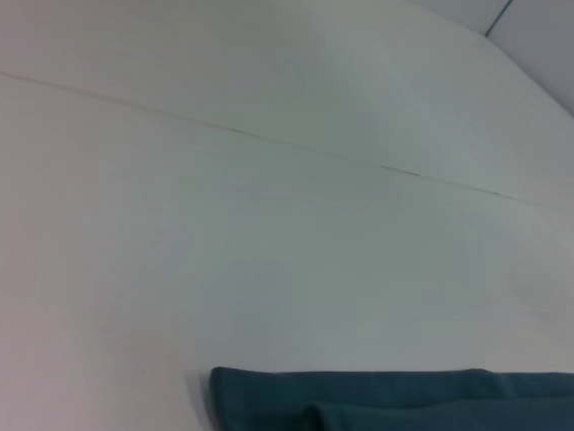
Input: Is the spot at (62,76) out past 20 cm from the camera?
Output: Yes.
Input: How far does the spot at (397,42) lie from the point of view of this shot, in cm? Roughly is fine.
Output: Approximately 87 cm.
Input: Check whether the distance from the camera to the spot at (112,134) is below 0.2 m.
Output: No.
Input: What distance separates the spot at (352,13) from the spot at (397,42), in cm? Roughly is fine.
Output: Approximately 7 cm.
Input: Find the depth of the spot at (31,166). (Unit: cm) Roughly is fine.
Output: Approximately 31 cm.
